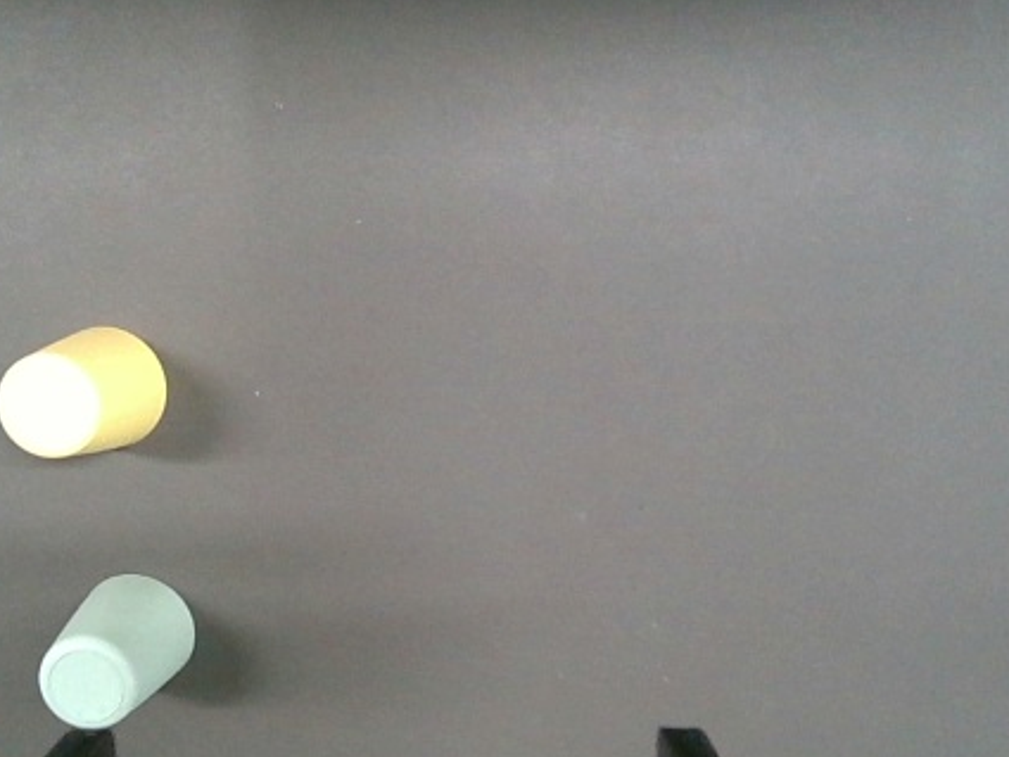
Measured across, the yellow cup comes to 6.5 centimetres.
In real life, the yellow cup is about 10.2 centimetres long.
